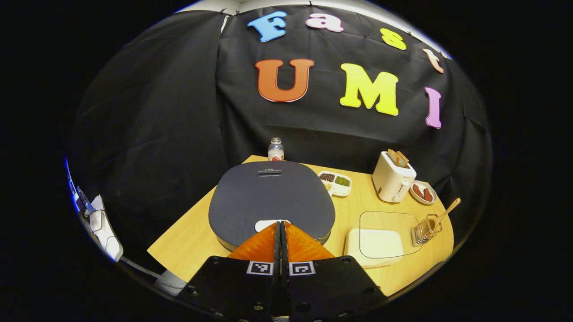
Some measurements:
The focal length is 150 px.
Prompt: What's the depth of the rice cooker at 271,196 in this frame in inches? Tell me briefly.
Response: From the lens, the rice cooker at 271,196 is about 8.3 inches away.

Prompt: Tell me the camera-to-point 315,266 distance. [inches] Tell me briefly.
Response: In camera coordinates, point 315,266 has a depth of 2.3 inches.

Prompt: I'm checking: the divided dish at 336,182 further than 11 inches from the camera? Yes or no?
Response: Yes.

